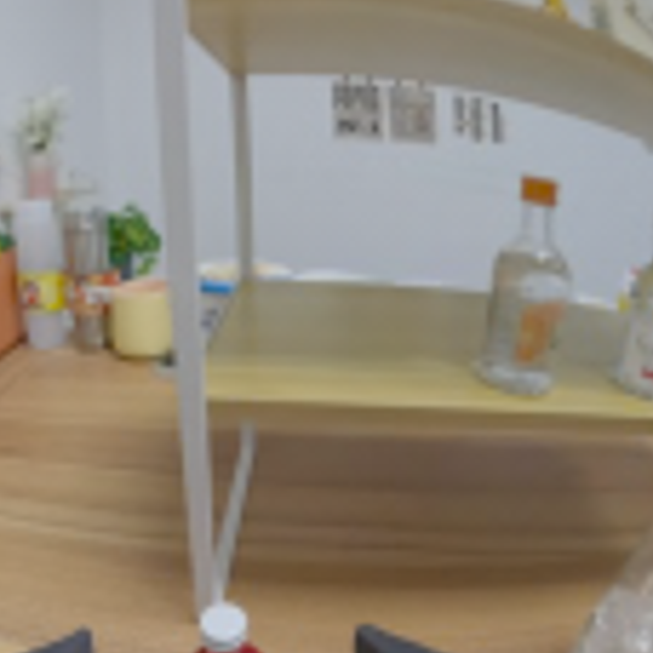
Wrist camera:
For this image, is the camera closer to the yellow cup seen at [140, 317] or not, when compared with the white cap seen at [220, 627]? -> no
Which one is closer up, the orange label seen at [535, 329] or the wooden counter seen at [2, 529]? -> orange label
I'd like the distance from the camera to the spot at pixel [506, 443]. [inches] Digits only. -> 18.9
How far is it from the yellow cup seen at [140, 317] over to the orange label seen at [535, 329] (inches)? Digits only. -> 19.7
What distance is the spot at pixel [501, 512] from the camera at (inches)? Digits only. -> 14.9
